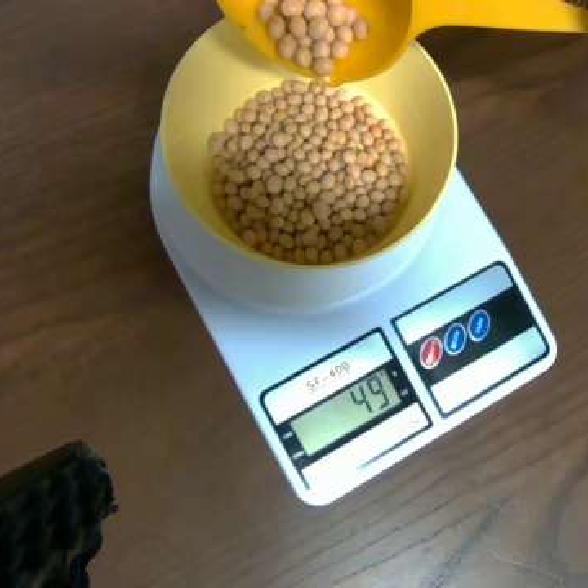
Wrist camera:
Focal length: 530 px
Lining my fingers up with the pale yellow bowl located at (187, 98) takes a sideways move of 70 mm to the left.
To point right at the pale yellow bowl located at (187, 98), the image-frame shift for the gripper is up.
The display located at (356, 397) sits 161 mm from the gripper's fingertips.
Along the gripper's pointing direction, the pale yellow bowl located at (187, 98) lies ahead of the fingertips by 158 mm.
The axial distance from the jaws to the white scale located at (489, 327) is 163 mm.
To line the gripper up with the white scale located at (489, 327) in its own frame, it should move 66 mm to the right and 60 mm down.
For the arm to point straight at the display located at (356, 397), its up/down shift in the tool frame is 84 mm down.
